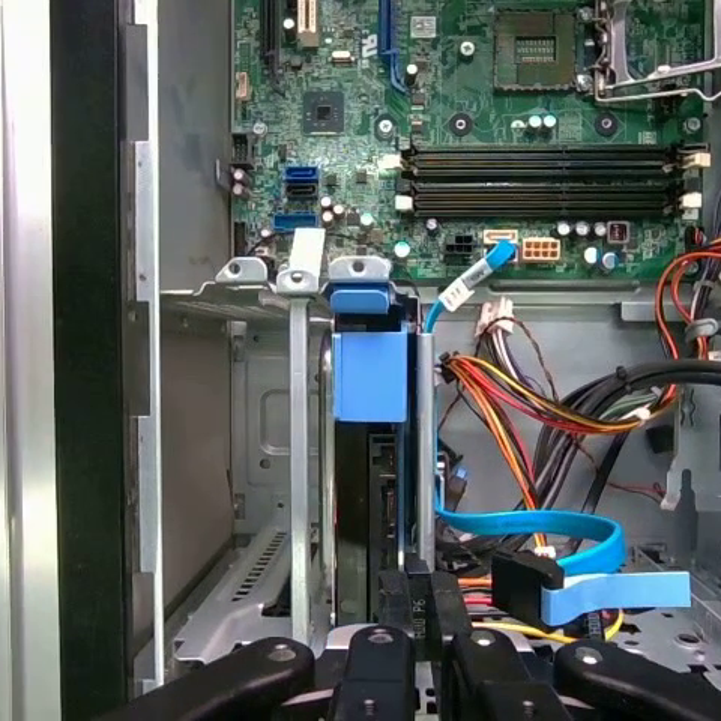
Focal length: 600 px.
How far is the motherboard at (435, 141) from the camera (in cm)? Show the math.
True size ≈ 24.0 cm
Endpoints: (233, 141), (702, 141)
Size in pixels = 702 − 233 = 469 px
Distance = focal length × true size ÷ size in pixels = 600 × 24.0 ÷ 469 = 30.7 cm
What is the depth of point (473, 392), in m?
0.28
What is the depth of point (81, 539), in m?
0.16
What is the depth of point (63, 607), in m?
0.16
